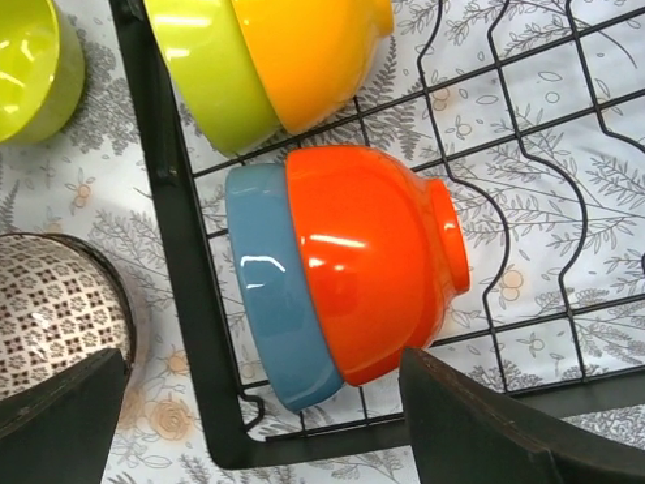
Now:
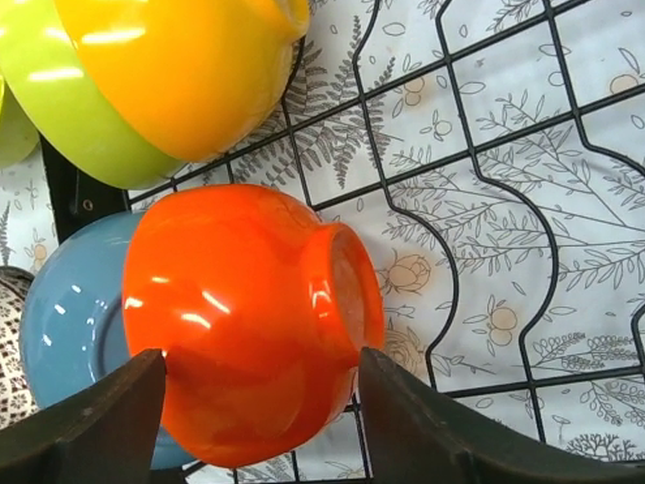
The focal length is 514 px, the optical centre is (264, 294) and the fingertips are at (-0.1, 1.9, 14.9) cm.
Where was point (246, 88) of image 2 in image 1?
[356, 64]
